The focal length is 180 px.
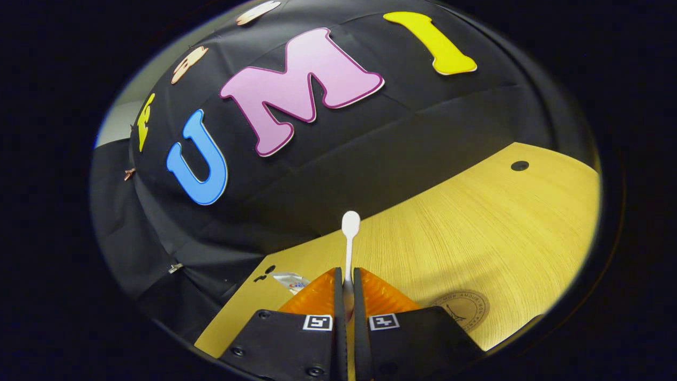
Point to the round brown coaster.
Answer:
(462, 308)

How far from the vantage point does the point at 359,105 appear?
1.111 feet

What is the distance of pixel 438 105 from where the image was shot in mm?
316

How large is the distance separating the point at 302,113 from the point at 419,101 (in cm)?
27.6

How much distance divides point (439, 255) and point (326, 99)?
1.335 ft

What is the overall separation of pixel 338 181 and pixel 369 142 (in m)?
0.135

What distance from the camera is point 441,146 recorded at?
1.192 ft

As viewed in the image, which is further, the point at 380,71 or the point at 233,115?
the point at 233,115

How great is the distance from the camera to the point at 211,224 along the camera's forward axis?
1.721 ft

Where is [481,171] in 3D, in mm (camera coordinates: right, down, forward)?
(357, -56, 317)

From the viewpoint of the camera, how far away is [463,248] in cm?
19.3

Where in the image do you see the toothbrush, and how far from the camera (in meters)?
(351,224), 0.158 meters

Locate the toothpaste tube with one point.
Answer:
(290, 281)

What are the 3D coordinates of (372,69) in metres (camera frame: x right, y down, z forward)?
(0.076, -0.312, 0.291)

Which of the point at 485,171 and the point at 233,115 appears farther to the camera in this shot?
the point at 233,115

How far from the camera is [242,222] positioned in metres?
0.524

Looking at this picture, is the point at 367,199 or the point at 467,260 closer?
the point at 467,260

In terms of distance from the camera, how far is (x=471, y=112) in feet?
0.994

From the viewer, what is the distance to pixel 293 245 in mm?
565

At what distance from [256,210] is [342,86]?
1.512ft
